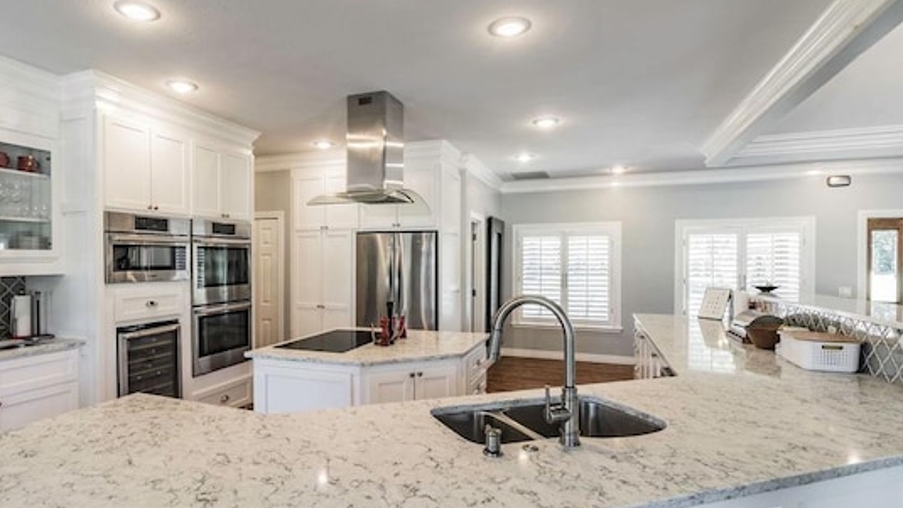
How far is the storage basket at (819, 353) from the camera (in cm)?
230.5
